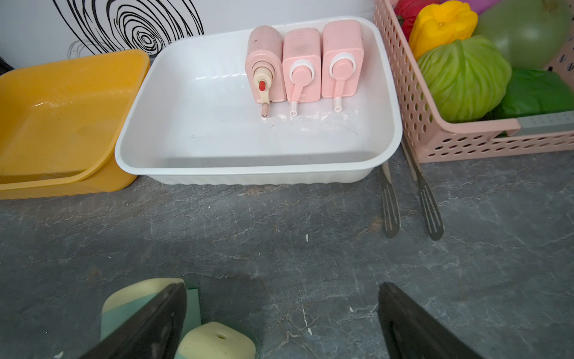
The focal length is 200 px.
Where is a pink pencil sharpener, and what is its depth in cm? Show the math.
Pixel: (264, 68)
Edge pixels: (246, 72), (281, 70)
Span in the image = √((281 − 246)² + (72 − 70)²) = 35 px
Real span ≈ 5.1 cm
Depth = focal length × real span / span in the image = 200 × 5.1 / 35 = 29.1 cm
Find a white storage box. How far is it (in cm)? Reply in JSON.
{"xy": [196, 135], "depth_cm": 34.3}
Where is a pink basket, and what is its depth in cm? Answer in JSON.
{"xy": [441, 141], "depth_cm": 21.4}
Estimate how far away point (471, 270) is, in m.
0.210
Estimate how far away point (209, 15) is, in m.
0.436
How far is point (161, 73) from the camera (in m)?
0.334
